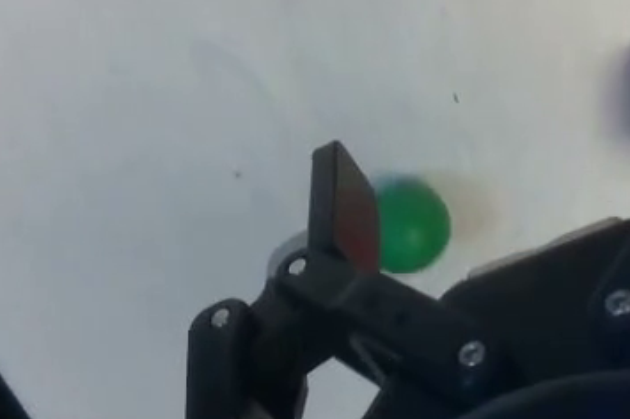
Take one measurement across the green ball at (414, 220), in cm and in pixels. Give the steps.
Physical span ≈ 4.3 cm
Edge pixels: (412, 177), (417, 269)
Apparent span = √((417 − 412)² + (269 − 177)²) = 92 px
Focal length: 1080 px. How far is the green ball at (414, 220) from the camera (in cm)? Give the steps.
Depth = focal length × physical span ÷ apparent span = 1080 × 4.3 ÷ 92 = 50.5 cm
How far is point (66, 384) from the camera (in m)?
0.619
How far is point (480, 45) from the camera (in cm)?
46.8
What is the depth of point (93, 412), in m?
0.633
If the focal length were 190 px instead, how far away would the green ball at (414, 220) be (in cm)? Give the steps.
Depth = focal length × physical span ÷ apparent span = 190 × 4.3 ÷ 92 = 8.9 cm
